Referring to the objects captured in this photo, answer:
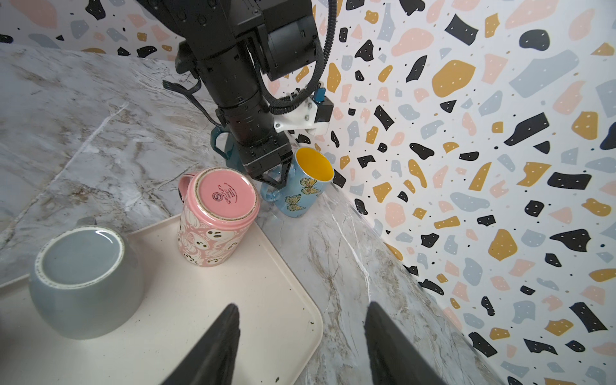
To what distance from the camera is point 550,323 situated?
419 millimetres

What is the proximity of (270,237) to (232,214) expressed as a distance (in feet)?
0.520

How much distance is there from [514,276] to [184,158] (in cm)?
68.3

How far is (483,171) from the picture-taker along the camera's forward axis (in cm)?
41.9

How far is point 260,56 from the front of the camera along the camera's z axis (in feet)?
0.716

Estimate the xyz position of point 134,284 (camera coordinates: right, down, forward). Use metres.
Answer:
(-0.171, 0.089, 0.220)

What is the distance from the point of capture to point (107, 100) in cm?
40.4

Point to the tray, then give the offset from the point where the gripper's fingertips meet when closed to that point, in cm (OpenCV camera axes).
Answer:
(200, 300), offset (-13.5, 8.6, 19.3)

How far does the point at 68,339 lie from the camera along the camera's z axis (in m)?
0.215

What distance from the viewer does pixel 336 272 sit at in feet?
1.391

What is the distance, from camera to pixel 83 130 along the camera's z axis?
13.76 inches

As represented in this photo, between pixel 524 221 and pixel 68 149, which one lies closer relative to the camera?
pixel 68 149

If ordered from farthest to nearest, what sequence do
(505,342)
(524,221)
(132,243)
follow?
(505,342) > (524,221) > (132,243)

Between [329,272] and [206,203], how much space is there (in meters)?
0.272

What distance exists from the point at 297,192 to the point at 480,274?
0.434 meters

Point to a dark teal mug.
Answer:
[234,158]

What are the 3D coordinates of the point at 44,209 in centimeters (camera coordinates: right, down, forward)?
(-32.0, 2.1, 26.8)

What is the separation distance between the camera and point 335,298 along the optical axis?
38.9cm

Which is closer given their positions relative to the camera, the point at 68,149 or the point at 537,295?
the point at 68,149
